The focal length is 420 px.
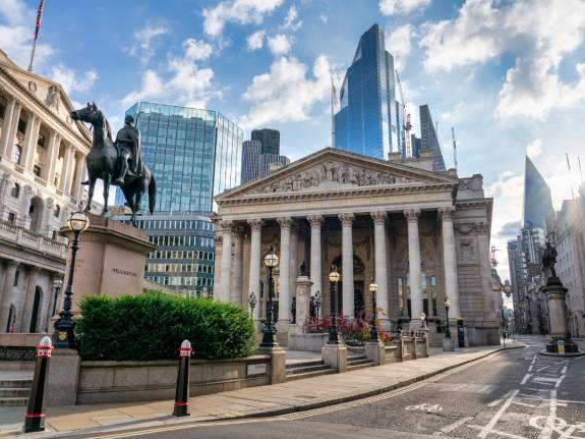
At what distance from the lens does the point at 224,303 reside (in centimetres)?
1284

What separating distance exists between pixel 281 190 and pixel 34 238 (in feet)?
84.7

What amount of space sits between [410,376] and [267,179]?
36.6 metres

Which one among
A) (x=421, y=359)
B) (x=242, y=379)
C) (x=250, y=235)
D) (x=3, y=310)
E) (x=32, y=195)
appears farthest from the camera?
(x=250, y=235)

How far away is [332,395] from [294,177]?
39.7 metres

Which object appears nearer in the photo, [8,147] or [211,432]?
[211,432]

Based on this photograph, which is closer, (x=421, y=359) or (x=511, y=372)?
(x=511, y=372)

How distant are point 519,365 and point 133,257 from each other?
20.9m

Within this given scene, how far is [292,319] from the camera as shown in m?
46.6

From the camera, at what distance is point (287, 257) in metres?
47.9

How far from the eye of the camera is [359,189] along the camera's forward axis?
46.5 meters

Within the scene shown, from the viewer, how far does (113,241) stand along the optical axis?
42.8 feet

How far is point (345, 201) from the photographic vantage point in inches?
1873

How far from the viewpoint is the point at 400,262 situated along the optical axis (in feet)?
166

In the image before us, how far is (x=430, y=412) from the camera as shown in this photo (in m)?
10.1

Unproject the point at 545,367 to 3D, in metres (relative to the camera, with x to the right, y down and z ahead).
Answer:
(13.02, 7.58, 21.15)

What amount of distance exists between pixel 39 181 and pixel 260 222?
24913 mm

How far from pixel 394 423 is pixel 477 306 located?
4267 centimetres

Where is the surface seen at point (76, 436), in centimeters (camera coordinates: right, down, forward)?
(-357, 359, 704)

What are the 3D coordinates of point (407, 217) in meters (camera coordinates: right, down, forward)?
(12.51, -0.22, 45.13)

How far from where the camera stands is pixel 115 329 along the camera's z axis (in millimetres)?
10520

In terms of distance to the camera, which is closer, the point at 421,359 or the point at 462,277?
the point at 421,359

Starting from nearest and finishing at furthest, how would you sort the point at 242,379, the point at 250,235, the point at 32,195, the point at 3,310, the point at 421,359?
1. the point at 242,379
2. the point at 421,359
3. the point at 3,310
4. the point at 32,195
5. the point at 250,235
